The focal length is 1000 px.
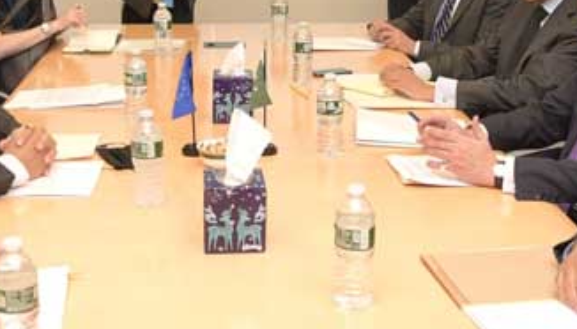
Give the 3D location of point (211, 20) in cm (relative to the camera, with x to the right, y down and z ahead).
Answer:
(-52, -97, 667)

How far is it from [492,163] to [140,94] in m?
1.20

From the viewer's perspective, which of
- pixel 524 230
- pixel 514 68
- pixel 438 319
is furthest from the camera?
pixel 514 68

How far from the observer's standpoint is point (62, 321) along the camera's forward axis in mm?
1708

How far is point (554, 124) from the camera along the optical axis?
3.15 metres

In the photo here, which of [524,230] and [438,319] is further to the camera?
[524,230]

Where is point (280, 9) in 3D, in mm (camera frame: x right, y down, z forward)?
(-36, -690, 4441)

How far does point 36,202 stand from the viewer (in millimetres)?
2330

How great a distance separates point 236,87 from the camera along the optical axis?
299 cm

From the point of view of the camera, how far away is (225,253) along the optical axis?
6.62ft

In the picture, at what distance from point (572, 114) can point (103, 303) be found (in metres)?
1.78

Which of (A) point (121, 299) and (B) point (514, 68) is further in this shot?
(B) point (514, 68)

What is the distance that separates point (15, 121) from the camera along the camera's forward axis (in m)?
3.01

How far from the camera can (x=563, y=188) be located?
2506 mm

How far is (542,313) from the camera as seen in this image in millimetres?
1743

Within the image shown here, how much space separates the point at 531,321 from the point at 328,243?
0.51 m

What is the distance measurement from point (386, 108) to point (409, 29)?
1.80m

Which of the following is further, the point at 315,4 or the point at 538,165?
the point at 315,4

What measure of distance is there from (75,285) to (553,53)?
217 cm

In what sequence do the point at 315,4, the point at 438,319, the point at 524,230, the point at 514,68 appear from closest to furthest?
the point at 438,319 < the point at 524,230 < the point at 514,68 < the point at 315,4

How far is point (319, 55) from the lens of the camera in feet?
14.0

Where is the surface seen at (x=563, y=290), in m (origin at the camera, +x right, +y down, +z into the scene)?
(0.49, 0.22, 1.81)

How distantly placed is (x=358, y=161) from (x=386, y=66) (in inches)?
42.3
